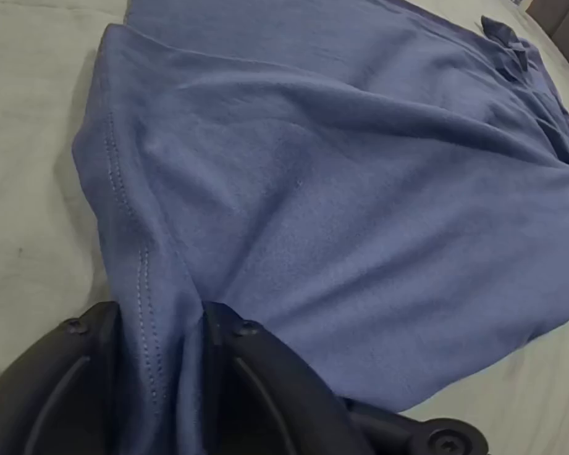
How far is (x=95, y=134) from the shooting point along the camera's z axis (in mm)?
120

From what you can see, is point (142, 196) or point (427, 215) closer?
point (142, 196)

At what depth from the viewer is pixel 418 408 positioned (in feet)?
0.574

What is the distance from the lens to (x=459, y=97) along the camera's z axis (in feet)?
0.969

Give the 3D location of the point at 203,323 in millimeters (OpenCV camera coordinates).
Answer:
(-26, 34, 118)

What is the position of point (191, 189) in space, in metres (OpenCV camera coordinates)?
(-0.038, -0.015, 0.142)

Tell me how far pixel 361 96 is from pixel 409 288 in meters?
0.113

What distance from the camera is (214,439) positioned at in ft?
0.322

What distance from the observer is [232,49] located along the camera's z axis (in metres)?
0.195

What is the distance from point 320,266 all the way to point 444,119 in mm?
157

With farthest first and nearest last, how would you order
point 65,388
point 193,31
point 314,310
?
point 193,31 → point 314,310 → point 65,388

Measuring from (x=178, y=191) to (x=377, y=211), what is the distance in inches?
4.20

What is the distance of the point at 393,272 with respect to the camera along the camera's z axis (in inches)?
7.19

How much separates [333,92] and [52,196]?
16.1cm

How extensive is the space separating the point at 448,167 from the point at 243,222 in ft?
0.538

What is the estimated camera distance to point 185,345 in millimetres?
115

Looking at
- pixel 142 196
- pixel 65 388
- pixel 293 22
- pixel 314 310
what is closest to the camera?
pixel 65 388

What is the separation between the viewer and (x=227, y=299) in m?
0.140

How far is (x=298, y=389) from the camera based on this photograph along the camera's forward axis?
0.086 metres

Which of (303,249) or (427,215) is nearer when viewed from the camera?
(303,249)

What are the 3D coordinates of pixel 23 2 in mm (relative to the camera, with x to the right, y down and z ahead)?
(-138, -124, 126)

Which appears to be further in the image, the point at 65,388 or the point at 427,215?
the point at 427,215

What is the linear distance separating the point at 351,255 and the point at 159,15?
17.5cm
